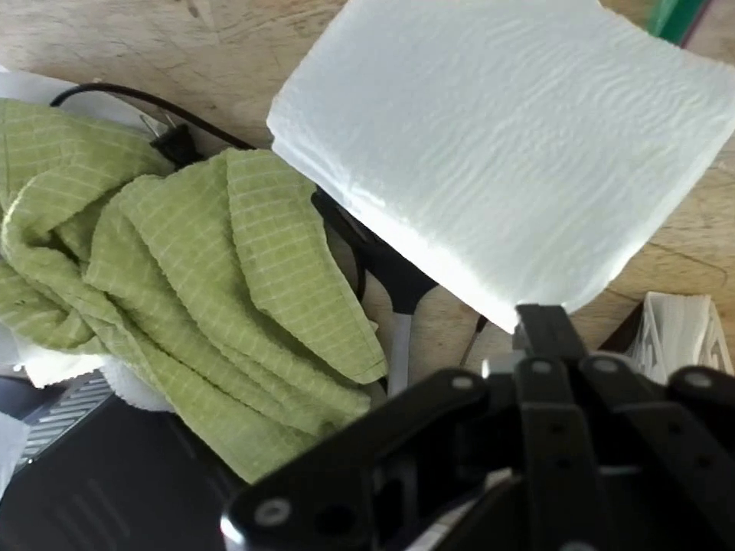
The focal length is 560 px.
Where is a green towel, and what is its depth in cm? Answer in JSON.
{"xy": [168, 270], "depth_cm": 36.4}
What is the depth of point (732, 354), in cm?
36.9
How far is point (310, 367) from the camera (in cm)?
41.7
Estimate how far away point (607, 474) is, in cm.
9.5
